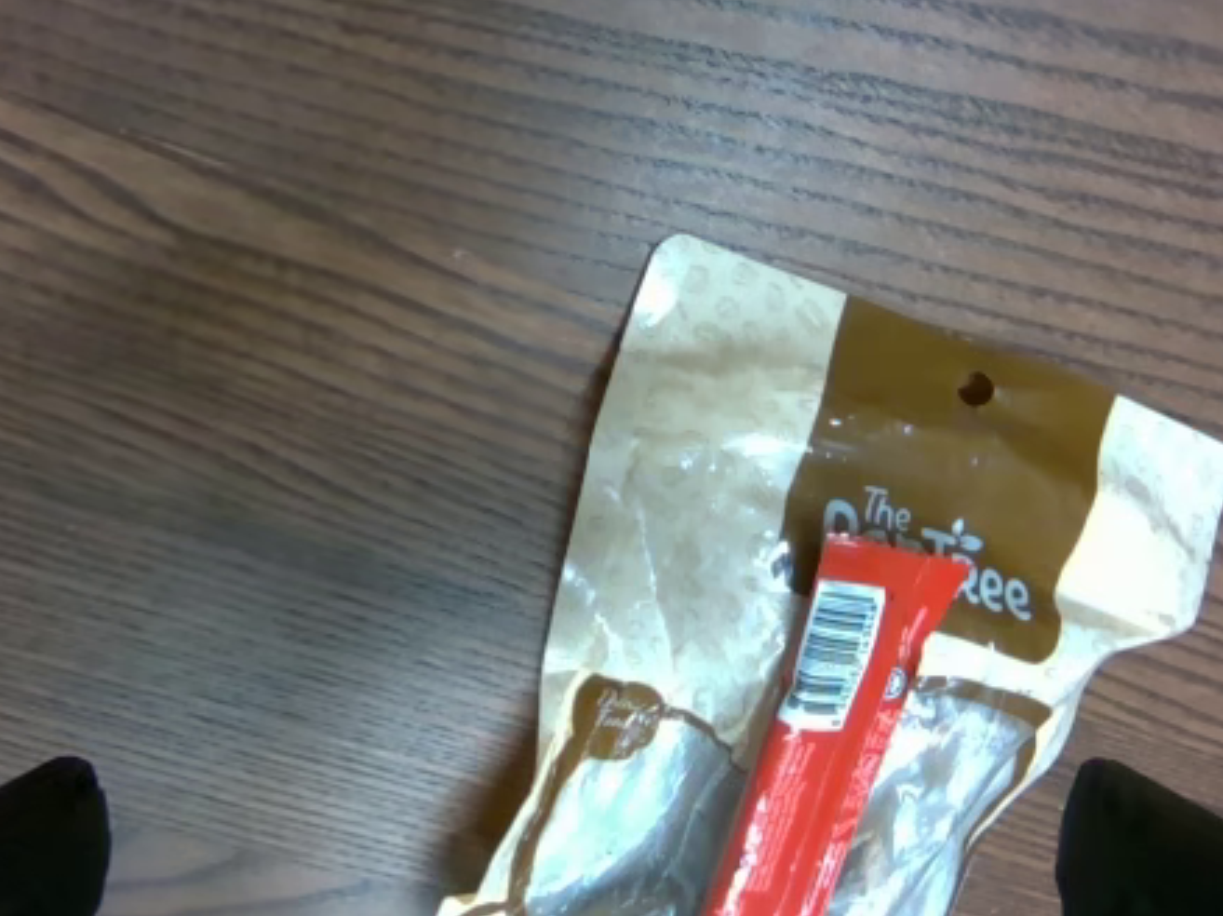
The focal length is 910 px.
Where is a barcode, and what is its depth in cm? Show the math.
Position in the image: (850, 601)
Opposite edges: (812, 728), (854, 586)
Size in pixels = sqrt((854 - 812)^2 + (728 - 586)^2) = 148 px
Physical size ≈ 3.3 cm
Distance from the camera = focal length * physical size / size in pixels = 910 * 3.3 / 148 = 20.3 cm
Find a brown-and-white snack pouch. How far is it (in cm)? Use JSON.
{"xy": [805, 417], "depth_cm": 19.9}
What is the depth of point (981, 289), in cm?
20.3
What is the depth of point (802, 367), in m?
0.199
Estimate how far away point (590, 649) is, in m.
0.215
